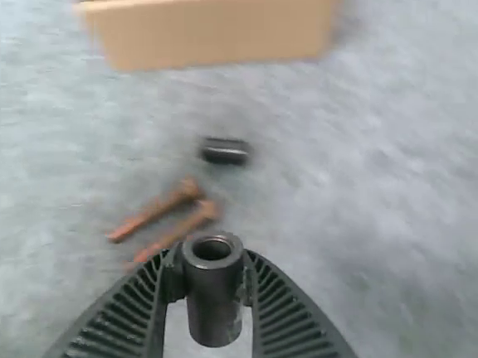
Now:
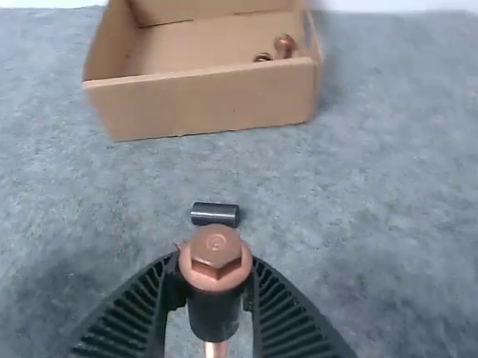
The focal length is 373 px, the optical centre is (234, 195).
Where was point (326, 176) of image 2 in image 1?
[338, 113]
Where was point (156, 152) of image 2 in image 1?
[160, 85]
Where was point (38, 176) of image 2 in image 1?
[37, 107]
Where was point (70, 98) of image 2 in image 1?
[66, 24]
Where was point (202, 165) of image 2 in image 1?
[208, 99]
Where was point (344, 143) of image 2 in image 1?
[358, 79]
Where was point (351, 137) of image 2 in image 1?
[366, 73]
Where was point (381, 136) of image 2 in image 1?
[397, 72]
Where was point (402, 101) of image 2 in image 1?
[420, 36]
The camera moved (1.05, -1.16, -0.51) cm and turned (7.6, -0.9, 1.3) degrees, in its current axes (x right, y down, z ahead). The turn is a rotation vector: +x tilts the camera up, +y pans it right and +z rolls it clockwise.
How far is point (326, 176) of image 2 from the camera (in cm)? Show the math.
In image 1: (338, 113)
Lens distortion: small
Corrected for the turn = (338, 113) rotated by (-7.6, 0.9, -1.3) degrees = (341, 161)
Shift in x = 341 − 326 = 15 px
Pixels from centre = 341 − 234 = 107 px
Depth = (focal length × move right − pixels from centre × move ahead) ÷ shift = (373 × 1.05 − 107 × (-0.51)) ÷ 15 = (391.65 − (-54.57)) ÷ 15 = 446.22 ÷ 15 = 29.7 cm
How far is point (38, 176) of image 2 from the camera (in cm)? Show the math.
In image 1: (37, 107)
Lens distortion: small
Corrected for the turn = (37, 107) rotated by (-7.6, 0.9, -1.3) degrees = (47, 163)
Shift in y = 163 − 176 = -13 px
Pixels from centre = 163 − 195 = -32 px
Depth = (focal length × move down − pixels from centre × move ahead) ÷ shift = (373 × (-1.16) − (-32) × (-0.51)) ÷ (-13) = (-432.68 − 16.32) ÷ (-13) = -449 ÷ (-13) = 34.5 cm
